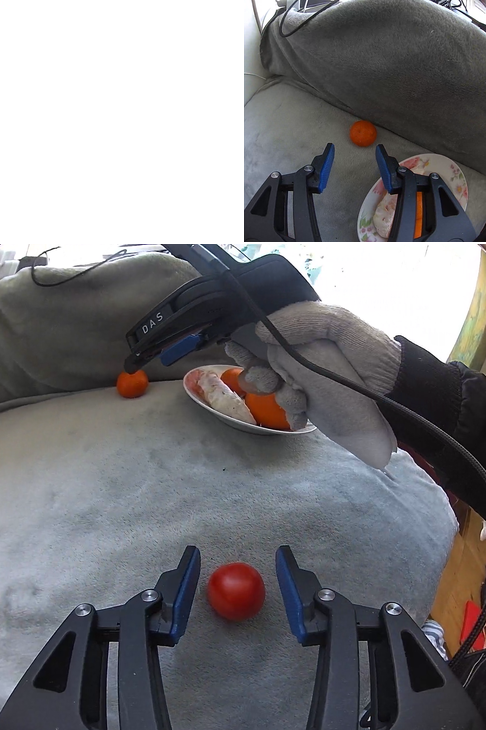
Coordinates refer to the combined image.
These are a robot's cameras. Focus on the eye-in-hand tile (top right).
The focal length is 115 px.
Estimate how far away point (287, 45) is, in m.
0.160
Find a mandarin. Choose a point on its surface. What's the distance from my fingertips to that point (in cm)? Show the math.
Where the fingertips would meet: at (354, 149), depth ≈ 12.9 cm
Mandarin: at (362, 133), depth ≈ 16.1 cm
Forward = object depth − fingertip depth = 16.1 − 12.9 = 3.2 cm
Right of the fingertips ≈ 1.2 cm
Down from the fingertips ≈ -1.4 cm
Straight-line distance = √(forward² + right² + down²) = √(3.2² + 1.2² + (-1.4)²) = 3.7 cm
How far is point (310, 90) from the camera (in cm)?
25.5
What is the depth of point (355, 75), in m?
0.124
